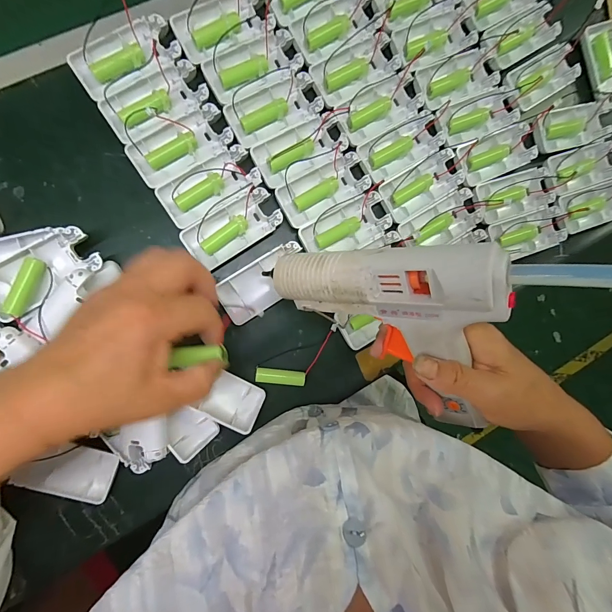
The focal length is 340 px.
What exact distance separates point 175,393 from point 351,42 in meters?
0.368

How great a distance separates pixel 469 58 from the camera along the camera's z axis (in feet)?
1.184

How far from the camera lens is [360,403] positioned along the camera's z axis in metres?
0.394

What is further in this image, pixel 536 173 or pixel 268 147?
pixel 536 173

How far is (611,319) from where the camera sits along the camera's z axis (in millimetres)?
1211

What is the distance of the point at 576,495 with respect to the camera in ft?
0.904

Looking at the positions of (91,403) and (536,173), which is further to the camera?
(536,173)

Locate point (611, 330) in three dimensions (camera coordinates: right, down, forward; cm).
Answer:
(111.0, 9.0, 123.9)

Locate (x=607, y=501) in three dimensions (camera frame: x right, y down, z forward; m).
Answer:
(0.233, 0.152, 0.261)

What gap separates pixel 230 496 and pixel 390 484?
103mm

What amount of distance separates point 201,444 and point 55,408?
0.555 feet

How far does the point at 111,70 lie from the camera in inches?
12.11

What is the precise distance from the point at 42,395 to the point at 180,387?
0.069 metres

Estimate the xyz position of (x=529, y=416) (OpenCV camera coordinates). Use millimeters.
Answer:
(154, 77, 233)

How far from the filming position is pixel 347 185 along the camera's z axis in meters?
0.354

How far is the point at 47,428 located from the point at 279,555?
13.9 centimetres

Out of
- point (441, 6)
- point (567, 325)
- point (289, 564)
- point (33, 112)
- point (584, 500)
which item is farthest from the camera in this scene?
point (567, 325)

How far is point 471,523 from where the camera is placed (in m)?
0.205

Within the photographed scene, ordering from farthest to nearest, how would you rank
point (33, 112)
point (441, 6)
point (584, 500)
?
point (441, 6) > point (33, 112) > point (584, 500)

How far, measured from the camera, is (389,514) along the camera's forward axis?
192mm

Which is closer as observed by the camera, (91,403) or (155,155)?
(91,403)

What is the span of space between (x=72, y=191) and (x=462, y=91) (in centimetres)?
40.9

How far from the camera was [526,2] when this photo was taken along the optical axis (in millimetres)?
372
